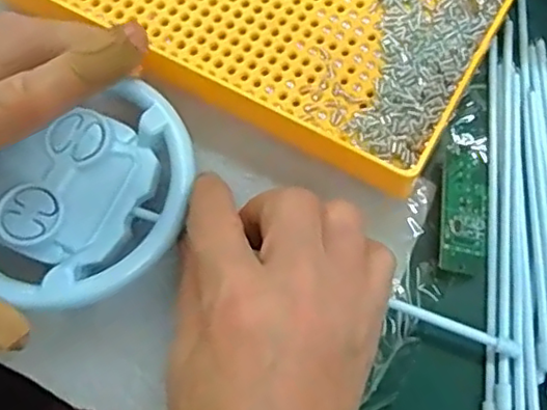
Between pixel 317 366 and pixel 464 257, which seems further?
pixel 464 257

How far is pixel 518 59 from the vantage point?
30.3cm

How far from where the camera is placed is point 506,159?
0.289m

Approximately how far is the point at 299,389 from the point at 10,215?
0.456ft

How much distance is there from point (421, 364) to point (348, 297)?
0.065m

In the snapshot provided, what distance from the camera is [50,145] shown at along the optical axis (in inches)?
11.20

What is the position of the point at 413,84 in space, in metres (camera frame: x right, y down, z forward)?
(0.065, -0.056, 0.288)

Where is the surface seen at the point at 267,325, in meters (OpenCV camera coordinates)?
(-0.001, 0.040, 0.219)

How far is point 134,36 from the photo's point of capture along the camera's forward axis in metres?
0.229

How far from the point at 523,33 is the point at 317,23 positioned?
0.348 ft

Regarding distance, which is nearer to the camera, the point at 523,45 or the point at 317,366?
the point at 317,366

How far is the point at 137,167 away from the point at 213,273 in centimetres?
7.6

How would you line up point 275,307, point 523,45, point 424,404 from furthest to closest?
point 523,45 > point 424,404 > point 275,307

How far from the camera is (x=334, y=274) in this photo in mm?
235

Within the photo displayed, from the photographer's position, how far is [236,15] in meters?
0.318

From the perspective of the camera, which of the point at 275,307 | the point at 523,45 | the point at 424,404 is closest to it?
the point at 275,307

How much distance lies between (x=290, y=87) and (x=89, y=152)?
0.300ft

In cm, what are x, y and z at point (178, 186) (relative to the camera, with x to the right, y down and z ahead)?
(-3.8, -0.8, 27.6)

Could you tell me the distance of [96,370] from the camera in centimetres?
28.8

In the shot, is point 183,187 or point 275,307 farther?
point 183,187

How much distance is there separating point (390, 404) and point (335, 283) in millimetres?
74

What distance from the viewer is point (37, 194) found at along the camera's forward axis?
279 millimetres

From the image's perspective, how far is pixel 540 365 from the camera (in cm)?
25.8
